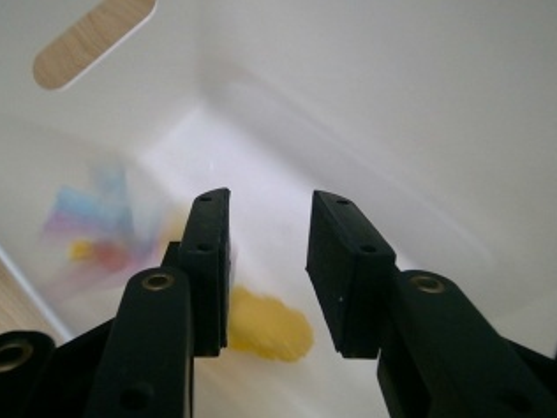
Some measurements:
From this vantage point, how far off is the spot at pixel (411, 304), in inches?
That's 2.6 inches.
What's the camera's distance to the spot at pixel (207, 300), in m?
The camera is 0.075 metres from the spot at pixel (207, 300).
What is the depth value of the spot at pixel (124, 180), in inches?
Somewhere near 10.3 inches.
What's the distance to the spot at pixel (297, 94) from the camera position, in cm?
It's roughly 27.1 centimetres from the lens.
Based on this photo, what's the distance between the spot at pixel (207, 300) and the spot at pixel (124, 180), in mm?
Straight line: 214 millimetres.
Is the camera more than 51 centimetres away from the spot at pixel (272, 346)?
no
